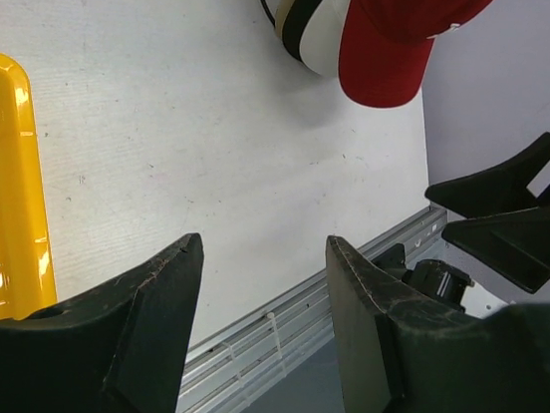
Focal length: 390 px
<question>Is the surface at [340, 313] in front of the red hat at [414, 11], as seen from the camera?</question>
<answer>Yes.</answer>
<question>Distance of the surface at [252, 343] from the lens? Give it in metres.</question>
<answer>0.493</answer>
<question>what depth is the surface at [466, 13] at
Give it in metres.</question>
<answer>0.340</answer>
